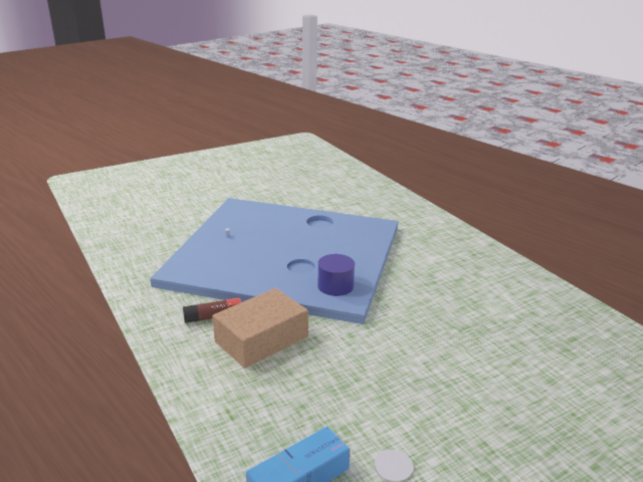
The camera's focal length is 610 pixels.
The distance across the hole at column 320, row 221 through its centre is 0.030 metres.
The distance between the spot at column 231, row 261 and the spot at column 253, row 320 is 0.125 metres.
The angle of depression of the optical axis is 29°.
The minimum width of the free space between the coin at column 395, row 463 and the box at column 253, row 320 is 0.126 metres.
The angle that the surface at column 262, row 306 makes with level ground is 0°.
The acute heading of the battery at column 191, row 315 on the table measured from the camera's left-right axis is 17°.
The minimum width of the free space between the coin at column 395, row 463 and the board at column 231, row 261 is 0.140 metres.
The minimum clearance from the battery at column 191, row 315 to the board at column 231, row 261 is 0.008 metres.
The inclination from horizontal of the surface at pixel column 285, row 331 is 90°.
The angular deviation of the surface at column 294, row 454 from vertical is 90°.
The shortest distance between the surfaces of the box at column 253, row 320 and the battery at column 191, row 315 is 0.014 metres.
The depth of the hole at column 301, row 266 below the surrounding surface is 0.004 metres.
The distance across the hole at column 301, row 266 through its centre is 0.027 metres.
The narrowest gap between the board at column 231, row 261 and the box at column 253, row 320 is 0.006 metres.
